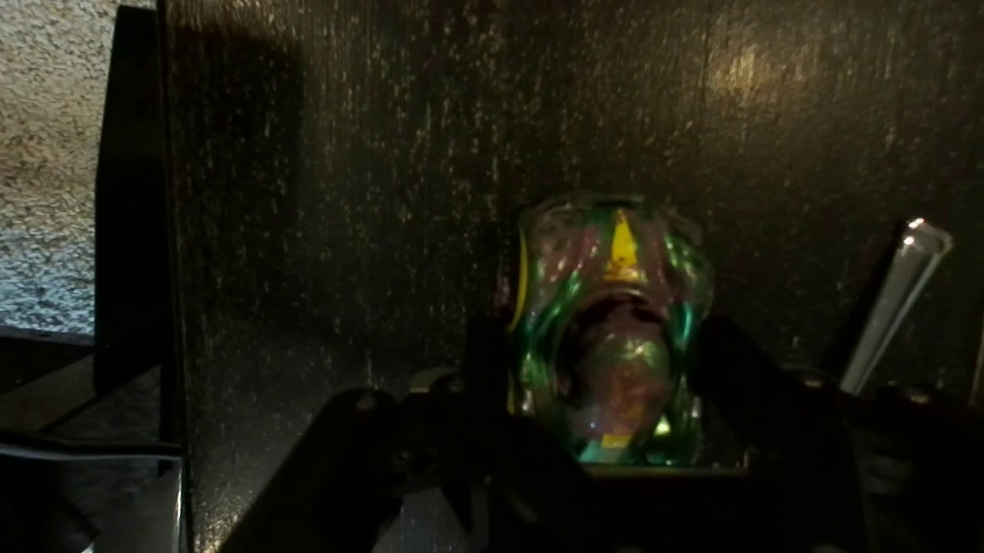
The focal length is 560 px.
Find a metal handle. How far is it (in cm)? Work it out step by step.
Pixel: (895, 306)
Opposite edges: (847, 367), (934, 227)
Apparent size = √((934 − 847)² + (367 − 227)²) = 165 px
Real size ≈ 5.3 cm
Distance = focal length × real size ÷ apparent size = 560 × 5.3 ÷ 165 = 18.0 cm
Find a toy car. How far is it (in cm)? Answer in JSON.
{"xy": [614, 253], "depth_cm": 15.2}
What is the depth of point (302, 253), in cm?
17.1
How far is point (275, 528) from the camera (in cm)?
8.3
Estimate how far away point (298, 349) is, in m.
0.18
